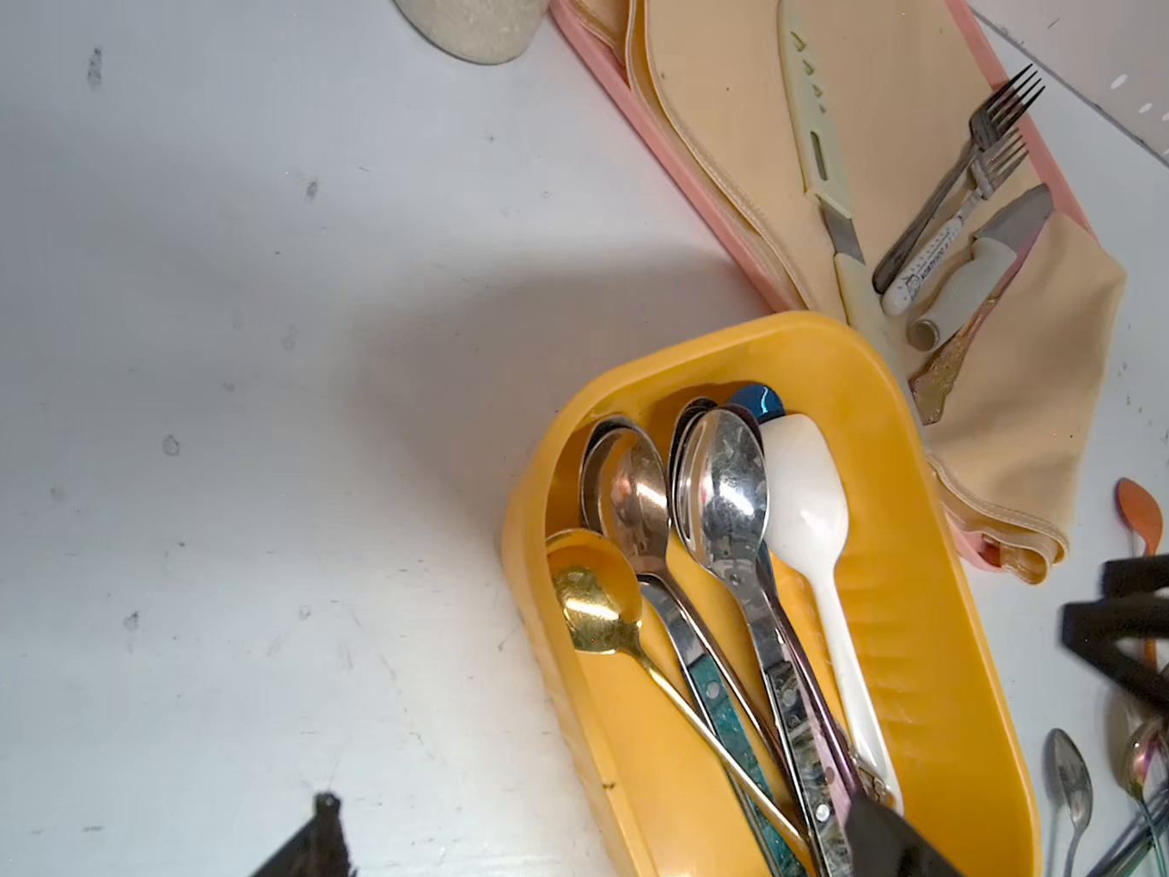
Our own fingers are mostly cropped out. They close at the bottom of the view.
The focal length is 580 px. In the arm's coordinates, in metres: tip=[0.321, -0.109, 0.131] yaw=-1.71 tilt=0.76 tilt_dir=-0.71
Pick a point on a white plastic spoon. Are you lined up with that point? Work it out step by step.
White plastic spoon: at (805, 511)
Going straight down, the gripper lands at: (440, 710)
Error right in the picture ~ 0.142 m
Error up in the picture ~ 0.069 m
Picture right, in the arm's axes = (cos(yaw), sin(yaw)) = (cos(-1.71), sin(-1.71)) = (-0.139, -0.990)
Picture up, in the arm's axes = (-sin(yaw), cos(yaw)) = (0.990, -0.139)
Move = error right * picture right + error up * picture up = 0.142 * (-0.139, -0.990) + 0.069 * (0.990, -0.139) = (0.049, -0.150) m
Target = tip + move = (0.321, -0.109) + (0.049, -0.150) = (0.370, -0.259) m
Distance to move = sqrt(0.049**2 + (-0.150)**2) = 0.158 m
Lined up (within 0.02 m)? 0.158 >= 0.02, so no
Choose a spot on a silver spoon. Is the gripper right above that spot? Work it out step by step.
Silver spoon: at (726, 489)
Going straight down, the gripper lands at: (440, 710)
Error right in the picture ~ 0.100 m
Error up in the picture ~ 0.075 m
Picture right, in the arm's axes = (cos(yaw), sin(yaw)) = (cos(-1.71), sin(-1.71)) = (-0.139, -0.990)
Picture up, in the arm's axes = (-sin(yaw), cos(yaw)) = (0.990, -0.139)
Move = error right * picture right + error up * picture up = 0.100 * (-0.139, -0.990) + 0.075 * (0.990, -0.139) = (0.060, -0.109) m
Target = tip + move = (0.321, -0.109) + (0.060, -0.109) = (0.381, -0.218) m
Distance to move = sqrt(0.060**2 + (-0.109)**2) = 0.124 m
Lined up (within 0.02 m)? 0.124 >= 0.02, so no
